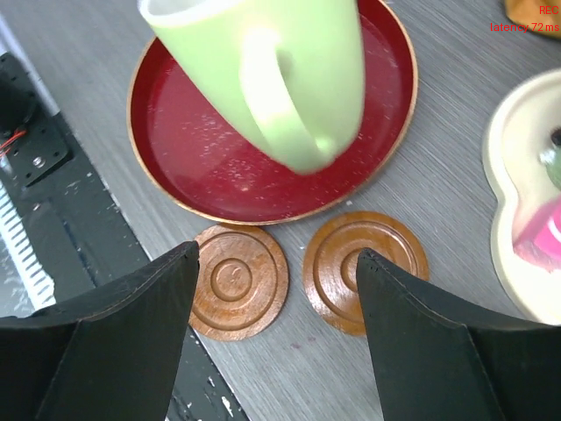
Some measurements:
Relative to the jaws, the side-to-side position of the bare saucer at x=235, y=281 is 0.041m left.
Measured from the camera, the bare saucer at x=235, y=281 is 0.321m away.
